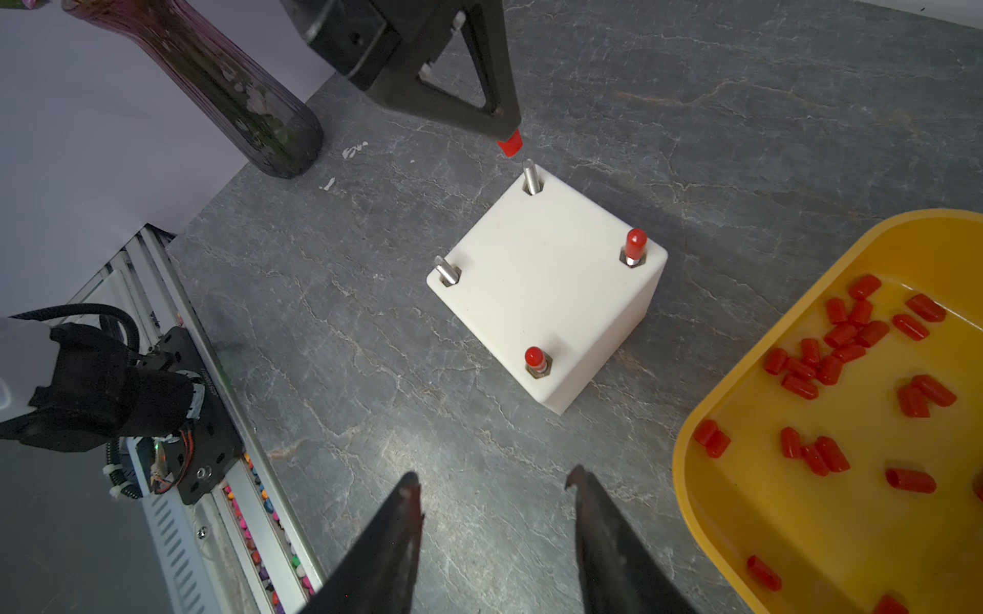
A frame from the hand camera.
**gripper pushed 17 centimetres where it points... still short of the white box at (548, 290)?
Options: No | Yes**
No

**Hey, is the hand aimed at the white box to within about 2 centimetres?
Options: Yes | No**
No

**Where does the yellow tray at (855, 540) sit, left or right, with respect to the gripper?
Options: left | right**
right

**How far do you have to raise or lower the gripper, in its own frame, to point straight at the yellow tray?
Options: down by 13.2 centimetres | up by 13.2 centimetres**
down by 13.2 centimetres

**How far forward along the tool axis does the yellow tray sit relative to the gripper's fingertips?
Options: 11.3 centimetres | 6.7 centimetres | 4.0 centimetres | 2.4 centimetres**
6.7 centimetres

